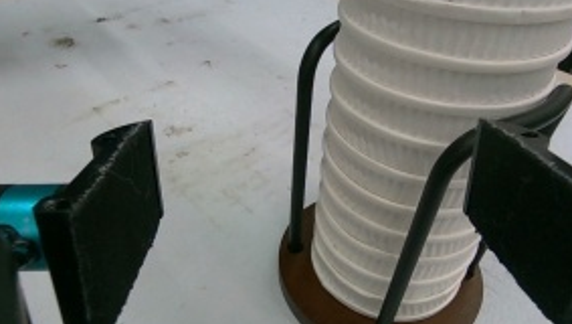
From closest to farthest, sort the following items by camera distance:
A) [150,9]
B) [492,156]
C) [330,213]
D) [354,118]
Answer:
[492,156]
[354,118]
[330,213]
[150,9]

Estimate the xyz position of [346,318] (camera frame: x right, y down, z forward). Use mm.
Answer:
(28, 73, 203)

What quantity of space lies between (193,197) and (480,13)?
20.7 cm

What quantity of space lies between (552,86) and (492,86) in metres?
0.031

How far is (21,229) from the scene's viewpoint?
77 millimetres

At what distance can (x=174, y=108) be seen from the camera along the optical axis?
14.21 inches

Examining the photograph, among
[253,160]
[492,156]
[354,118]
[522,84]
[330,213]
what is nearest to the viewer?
[492,156]

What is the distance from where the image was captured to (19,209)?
0.257 ft

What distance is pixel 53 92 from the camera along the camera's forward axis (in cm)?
37.5

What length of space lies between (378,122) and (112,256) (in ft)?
0.321

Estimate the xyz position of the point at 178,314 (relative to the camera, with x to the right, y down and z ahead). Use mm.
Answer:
(-53, 75, 214)

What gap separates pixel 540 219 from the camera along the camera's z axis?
0.269 feet

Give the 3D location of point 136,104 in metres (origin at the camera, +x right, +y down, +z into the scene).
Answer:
(-0.124, -0.048, 0.364)

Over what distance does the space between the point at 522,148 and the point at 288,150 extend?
0.239 m

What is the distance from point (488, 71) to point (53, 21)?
0.511 metres

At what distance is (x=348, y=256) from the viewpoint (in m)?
0.191

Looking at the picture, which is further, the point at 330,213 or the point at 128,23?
the point at 128,23

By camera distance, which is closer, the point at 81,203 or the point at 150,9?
the point at 81,203

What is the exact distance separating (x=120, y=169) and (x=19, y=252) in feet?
0.073

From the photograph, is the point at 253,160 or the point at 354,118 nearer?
the point at 354,118

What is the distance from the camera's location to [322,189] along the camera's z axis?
0.196 m

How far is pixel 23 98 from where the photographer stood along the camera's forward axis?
366 mm

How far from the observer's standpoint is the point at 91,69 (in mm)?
410
